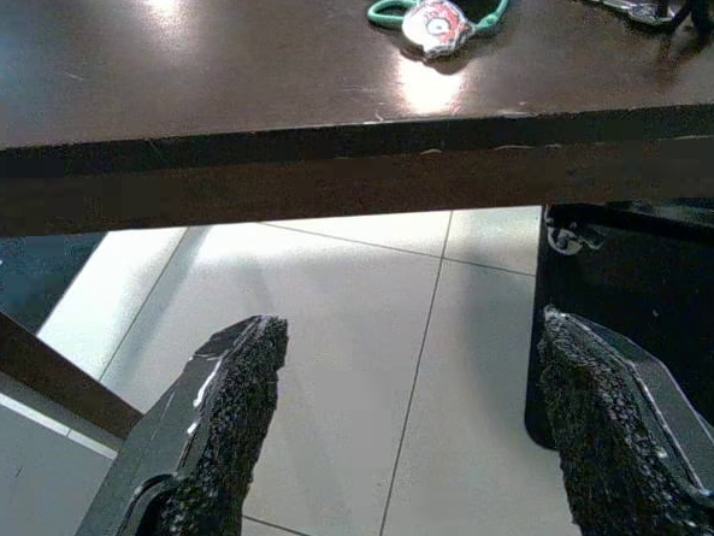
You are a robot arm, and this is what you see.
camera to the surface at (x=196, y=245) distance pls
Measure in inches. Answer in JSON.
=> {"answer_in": 45.0}
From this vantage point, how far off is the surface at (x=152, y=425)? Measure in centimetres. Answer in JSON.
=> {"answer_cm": 7.5}
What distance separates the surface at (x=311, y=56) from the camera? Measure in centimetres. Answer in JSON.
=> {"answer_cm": 22.8}
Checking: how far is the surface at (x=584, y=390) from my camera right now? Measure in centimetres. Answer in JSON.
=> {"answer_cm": 8.7}
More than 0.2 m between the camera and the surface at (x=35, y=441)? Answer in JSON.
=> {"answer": true}
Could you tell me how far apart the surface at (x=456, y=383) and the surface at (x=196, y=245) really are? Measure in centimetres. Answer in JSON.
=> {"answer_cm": 66.4}
